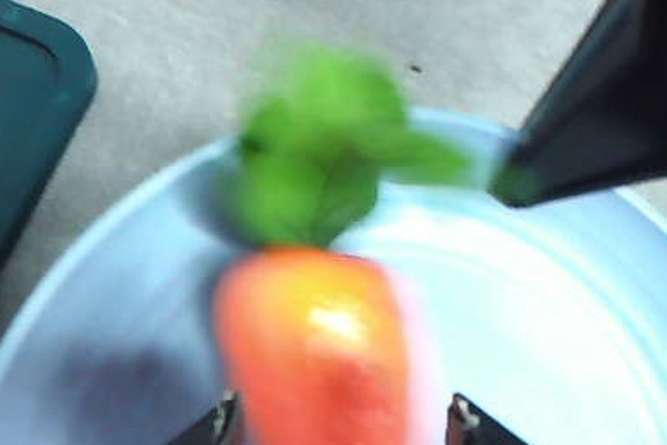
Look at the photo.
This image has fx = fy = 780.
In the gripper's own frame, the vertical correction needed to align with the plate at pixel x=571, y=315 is 41 millimetres down.
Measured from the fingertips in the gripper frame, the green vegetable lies 5 millimetres left, 32 millimetres up and 94 millimetres forward.
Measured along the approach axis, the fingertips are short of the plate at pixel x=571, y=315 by 135 millimetres.
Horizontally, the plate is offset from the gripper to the right.
